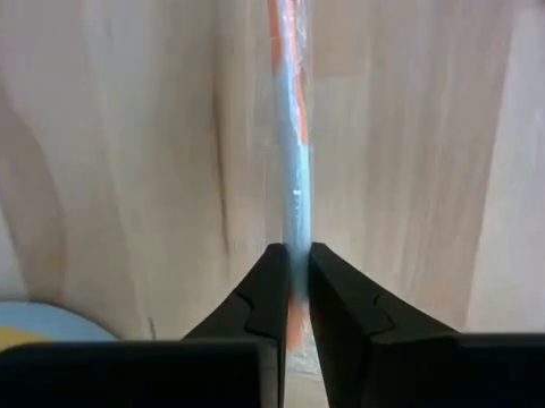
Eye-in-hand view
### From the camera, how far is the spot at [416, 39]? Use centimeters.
Roughly 11.4 cm from the viewpoint.

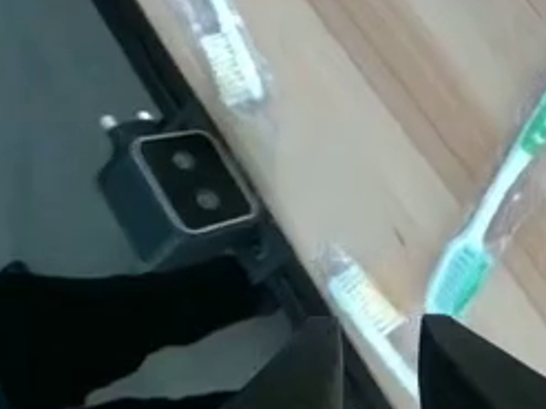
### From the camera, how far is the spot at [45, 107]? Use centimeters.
Roughly 156.5 cm from the viewpoint.

